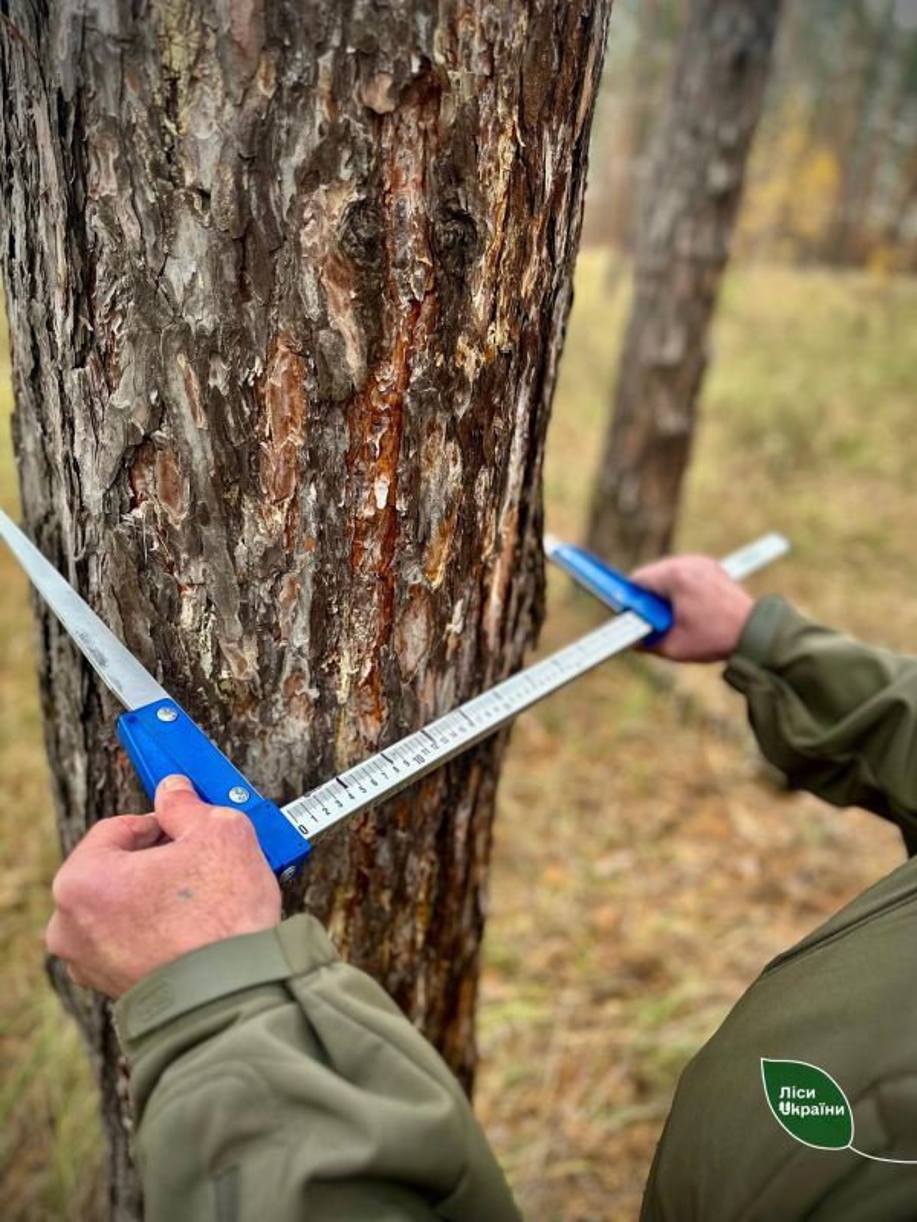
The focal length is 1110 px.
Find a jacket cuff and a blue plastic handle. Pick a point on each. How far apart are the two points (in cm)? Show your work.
Jacket cuff: pixel (222, 973), depth ≈ 56.3 cm
Blue plastic handle: pixel (210, 776), depth ≈ 64.5 cm
Difference across the image ≈ 9.2 cm
Depth difference = 64.5 - 56.3 = 8.2 cm
Distance = √(difference across the image² + depth difference²) = √(9.2² + 8.2²) = 12.3 cm
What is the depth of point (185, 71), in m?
0.56
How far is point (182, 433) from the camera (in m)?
0.63
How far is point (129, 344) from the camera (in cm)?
62.0
